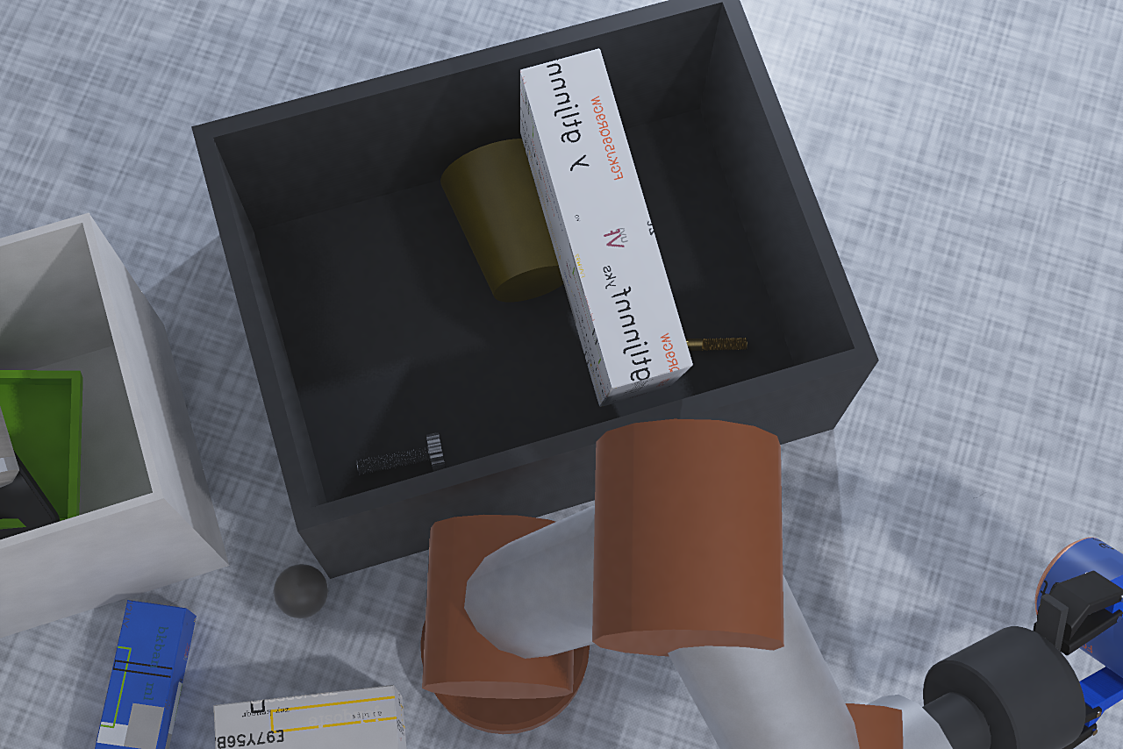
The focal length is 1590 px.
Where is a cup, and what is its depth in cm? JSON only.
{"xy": [504, 220], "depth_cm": 118.9}
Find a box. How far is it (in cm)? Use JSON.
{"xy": [600, 229], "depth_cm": 103.3}
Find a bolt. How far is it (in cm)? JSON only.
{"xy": [407, 458], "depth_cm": 119.6}
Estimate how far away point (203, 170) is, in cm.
110.1
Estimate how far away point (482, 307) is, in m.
1.251
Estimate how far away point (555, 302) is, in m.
1.254
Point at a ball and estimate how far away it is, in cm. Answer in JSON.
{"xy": [300, 591], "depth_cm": 114.5}
